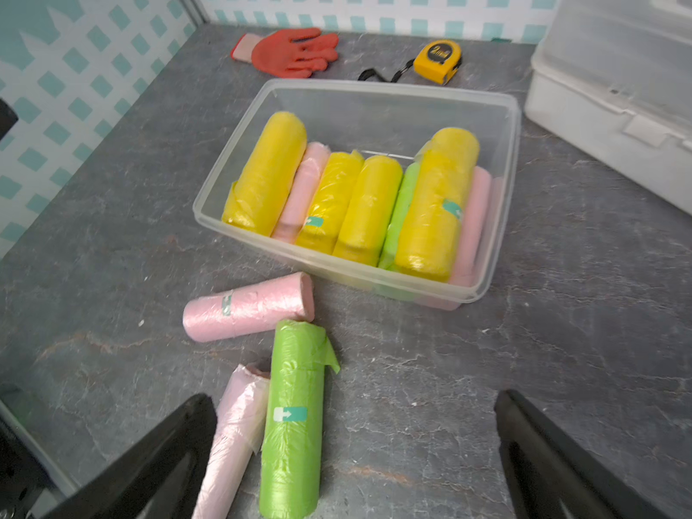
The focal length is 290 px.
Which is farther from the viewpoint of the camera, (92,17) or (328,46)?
(92,17)

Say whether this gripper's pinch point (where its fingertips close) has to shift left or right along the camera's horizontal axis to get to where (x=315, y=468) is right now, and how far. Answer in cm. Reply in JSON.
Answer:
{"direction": "left", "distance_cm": 2.9}

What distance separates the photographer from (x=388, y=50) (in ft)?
1.578

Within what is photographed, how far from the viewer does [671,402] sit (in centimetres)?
23.5

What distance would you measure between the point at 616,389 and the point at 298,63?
0.583m

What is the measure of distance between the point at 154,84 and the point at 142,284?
44.1 centimetres

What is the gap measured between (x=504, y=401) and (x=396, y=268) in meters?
0.159

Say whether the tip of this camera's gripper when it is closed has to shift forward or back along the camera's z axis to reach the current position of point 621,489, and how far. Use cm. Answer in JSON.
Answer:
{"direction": "back", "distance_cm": 3.8}

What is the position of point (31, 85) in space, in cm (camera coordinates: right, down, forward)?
(-54.3, -28.1, 50.4)

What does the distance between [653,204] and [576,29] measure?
18.3cm

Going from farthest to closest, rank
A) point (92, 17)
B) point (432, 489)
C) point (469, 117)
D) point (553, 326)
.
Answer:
point (92, 17) > point (469, 117) > point (553, 326) > point (432, 489)

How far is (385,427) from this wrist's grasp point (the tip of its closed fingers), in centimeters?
20.7

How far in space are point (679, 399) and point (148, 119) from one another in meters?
0.819

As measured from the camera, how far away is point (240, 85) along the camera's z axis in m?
0.537

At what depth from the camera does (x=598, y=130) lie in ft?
0.978

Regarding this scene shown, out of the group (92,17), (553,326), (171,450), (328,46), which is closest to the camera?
(171,450)

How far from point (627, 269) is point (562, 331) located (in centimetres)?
8.9

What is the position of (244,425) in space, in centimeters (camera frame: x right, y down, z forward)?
(-9.2, 14.0, 26.9)

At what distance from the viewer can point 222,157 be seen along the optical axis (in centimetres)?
33.3

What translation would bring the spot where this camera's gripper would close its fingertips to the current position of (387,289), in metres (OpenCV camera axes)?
(0.039, -0.021, 0.194)

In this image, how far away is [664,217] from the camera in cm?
28.6

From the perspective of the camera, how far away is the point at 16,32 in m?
0.471

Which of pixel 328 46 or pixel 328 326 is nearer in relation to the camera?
pixel 328 326

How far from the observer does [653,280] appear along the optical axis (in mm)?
268

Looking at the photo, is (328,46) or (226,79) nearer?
(328,46)

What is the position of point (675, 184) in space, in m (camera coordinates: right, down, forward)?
(0.319, -0.068, 0.272)

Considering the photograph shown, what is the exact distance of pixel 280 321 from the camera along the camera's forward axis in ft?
0.970
